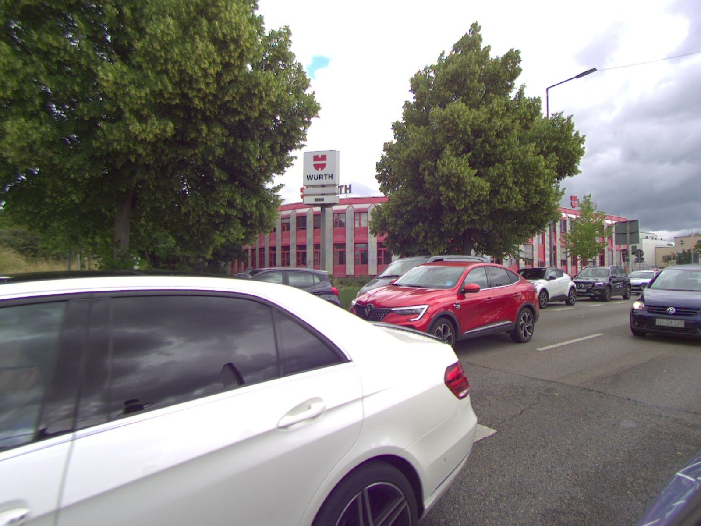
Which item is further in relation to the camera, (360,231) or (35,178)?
(360,231)

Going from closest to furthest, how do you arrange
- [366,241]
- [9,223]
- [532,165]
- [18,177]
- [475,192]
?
[18,177]
[9,223]
[475,192]
[532,165]
[366,241]

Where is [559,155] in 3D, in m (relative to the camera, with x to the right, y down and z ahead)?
(9.15, -4.53, 19.24)

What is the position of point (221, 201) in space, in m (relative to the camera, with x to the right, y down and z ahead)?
(-3.42, -1.56, 11.43)

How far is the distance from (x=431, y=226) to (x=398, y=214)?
1.68 m

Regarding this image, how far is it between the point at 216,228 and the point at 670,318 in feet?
37.1

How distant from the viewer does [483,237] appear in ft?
74.7

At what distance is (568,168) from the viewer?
1936 cm

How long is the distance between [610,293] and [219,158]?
18.2 metres

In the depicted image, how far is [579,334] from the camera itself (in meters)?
9.38

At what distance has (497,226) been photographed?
62.9 ft

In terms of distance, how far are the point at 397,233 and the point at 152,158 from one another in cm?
1327

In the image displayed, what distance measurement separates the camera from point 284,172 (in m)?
12.8

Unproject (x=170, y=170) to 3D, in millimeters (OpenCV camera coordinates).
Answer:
(-4325, -2144, 10319)

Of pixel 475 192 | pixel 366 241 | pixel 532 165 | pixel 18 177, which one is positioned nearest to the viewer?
pixel 18 177

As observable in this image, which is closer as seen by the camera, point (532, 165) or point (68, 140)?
point (68, 140)

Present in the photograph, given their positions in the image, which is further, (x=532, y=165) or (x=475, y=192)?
(x=532, y=165)

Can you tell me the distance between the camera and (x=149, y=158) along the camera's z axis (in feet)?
30.1

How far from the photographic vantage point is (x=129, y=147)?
9.72m

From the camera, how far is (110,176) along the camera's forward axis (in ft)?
36.2

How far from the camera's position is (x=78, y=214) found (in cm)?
1149

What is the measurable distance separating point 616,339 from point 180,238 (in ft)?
41.4

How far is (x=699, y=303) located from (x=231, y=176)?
1156 cm
